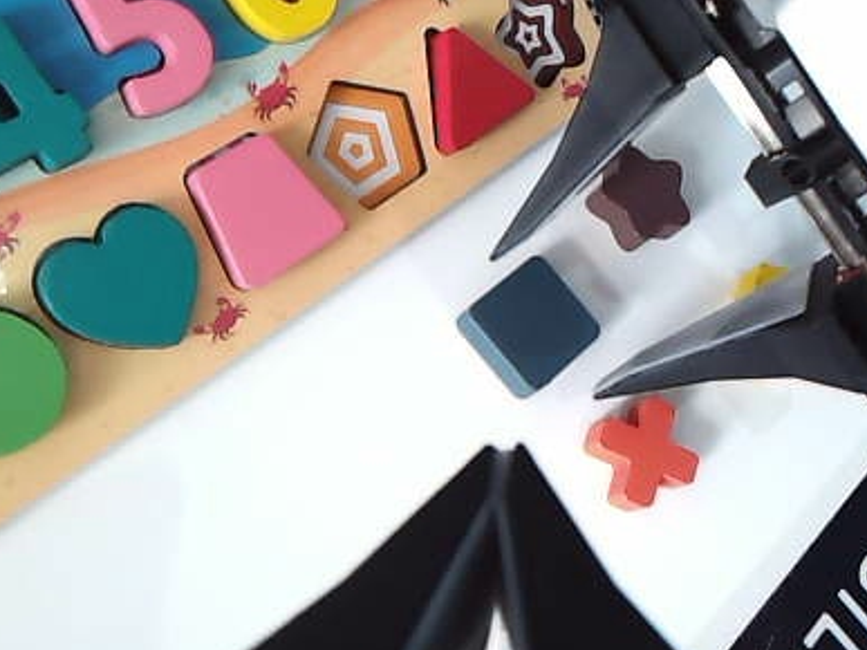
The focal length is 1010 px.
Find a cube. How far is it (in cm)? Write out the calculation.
Location: (527, 323)
Opposite edges: (496, 287), (566, 369)
Apparent size = √((566 − 496)² + (369 − 287)²) = 108 px
Physical size ≈ 3.0 cm
Depth = focal length × physical size ÷ apparent size = 1010 × 3.0 ÷ 108 = 28.1 cm
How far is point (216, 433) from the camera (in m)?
0.28
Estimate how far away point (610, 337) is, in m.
0.35
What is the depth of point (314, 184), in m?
0.30
